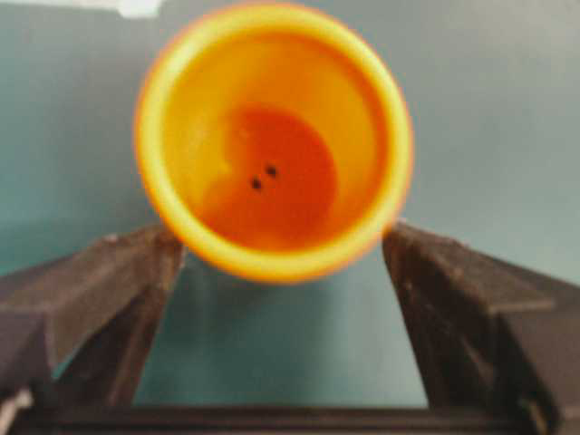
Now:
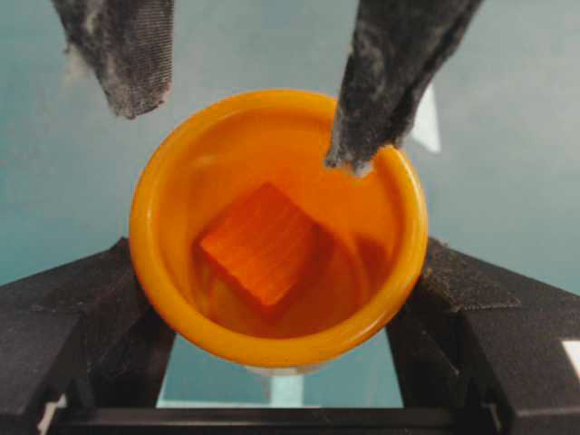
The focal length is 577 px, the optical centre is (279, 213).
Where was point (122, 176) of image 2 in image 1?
out of view
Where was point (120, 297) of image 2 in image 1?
on the gripper
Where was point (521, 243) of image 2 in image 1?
out of view
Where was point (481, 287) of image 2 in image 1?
on the gripper
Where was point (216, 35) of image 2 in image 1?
out of view
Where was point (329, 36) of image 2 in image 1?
out of view
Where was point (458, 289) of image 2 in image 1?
on the gripper
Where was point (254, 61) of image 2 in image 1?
out of view
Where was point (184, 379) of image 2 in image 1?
out of view
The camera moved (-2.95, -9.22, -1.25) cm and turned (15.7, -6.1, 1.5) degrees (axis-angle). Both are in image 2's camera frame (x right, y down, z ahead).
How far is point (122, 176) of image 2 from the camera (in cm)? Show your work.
Same point in image 1: out of view, so can't triangulate
Estimated depth ≈ 25.2 cm
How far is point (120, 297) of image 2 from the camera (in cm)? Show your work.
Same point in image 1: it moves with the camera, so can't triangulate
Estimated depth ≈ 10.0 cm
